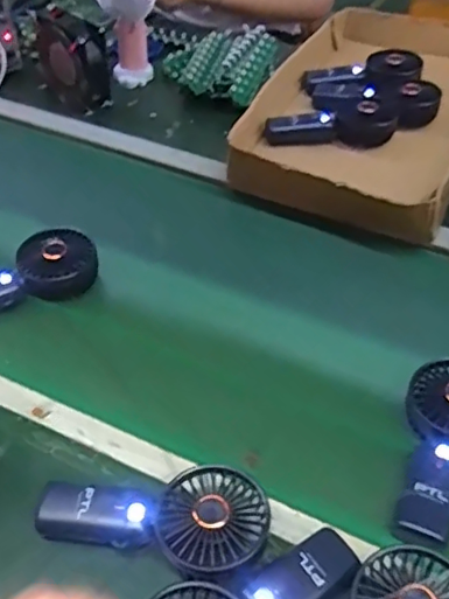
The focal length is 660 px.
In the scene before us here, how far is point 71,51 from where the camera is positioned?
0.930m

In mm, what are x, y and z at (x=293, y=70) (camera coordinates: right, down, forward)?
(104, -347, 1040)

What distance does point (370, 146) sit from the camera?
3.069 ft

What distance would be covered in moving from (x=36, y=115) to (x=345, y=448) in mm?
672

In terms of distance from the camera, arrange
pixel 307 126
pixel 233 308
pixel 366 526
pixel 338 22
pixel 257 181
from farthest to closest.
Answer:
pixel 338 22 > pixel 307 126 > pixel 257 181 > pixel 233 308 > pixel 366 526

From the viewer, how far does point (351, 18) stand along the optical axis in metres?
1.162

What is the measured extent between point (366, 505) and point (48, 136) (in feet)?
2.156

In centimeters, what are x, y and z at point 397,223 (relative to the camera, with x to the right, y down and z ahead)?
(19.9, -8.7, 78.2)

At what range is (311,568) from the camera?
0.478 metres

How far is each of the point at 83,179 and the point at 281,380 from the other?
0.387 m

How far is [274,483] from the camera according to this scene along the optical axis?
0.580 meters

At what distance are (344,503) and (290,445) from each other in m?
0.076

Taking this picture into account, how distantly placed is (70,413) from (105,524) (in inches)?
5.77

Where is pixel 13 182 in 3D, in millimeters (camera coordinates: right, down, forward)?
(-270, -148, 846)

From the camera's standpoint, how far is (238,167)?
853mm

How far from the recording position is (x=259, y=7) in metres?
1.262

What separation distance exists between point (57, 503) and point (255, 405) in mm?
217

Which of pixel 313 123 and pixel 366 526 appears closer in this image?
pixel 366 526

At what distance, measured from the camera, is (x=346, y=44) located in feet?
3.798

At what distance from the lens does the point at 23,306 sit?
0.713m

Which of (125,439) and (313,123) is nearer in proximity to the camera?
(125,439)

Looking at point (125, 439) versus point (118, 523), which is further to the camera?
point (125, 439)

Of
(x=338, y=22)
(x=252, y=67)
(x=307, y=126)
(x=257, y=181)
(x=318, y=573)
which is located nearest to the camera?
(x=318, y=573)
